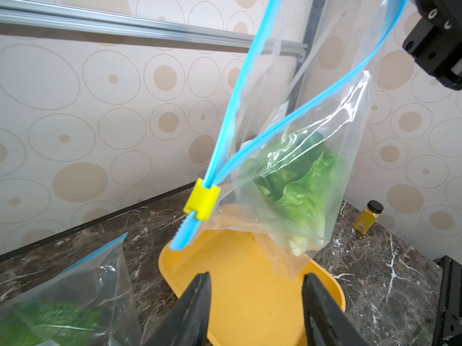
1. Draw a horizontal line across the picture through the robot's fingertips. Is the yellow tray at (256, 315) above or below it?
Below.
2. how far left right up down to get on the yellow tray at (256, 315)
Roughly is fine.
Right 0 cm / down 34 cm.
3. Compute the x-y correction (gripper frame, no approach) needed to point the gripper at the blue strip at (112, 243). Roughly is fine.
Left 23 cm / down 15 cm.
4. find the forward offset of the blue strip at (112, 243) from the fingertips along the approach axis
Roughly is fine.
17 cm.
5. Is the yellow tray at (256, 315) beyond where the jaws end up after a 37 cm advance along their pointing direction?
No.
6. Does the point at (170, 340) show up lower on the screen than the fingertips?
Yes.
